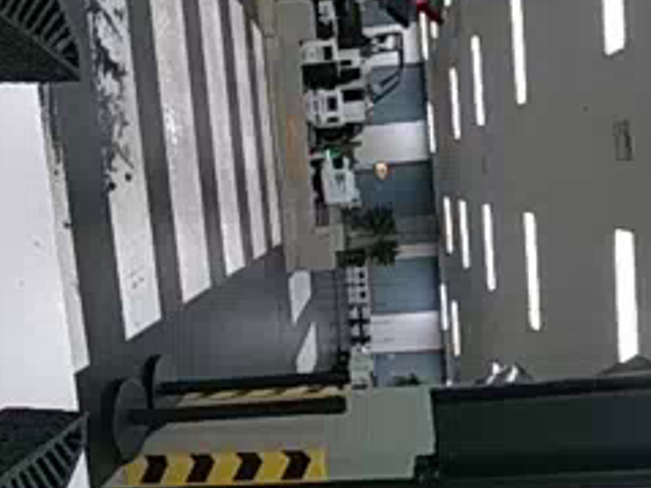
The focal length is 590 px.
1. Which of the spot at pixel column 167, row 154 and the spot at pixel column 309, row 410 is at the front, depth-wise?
spot at pixel column 309, row 410
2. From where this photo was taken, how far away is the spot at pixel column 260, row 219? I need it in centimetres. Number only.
528
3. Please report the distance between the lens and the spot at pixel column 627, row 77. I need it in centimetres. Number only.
372
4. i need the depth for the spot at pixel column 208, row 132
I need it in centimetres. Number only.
382
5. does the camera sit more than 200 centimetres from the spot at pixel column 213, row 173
yes
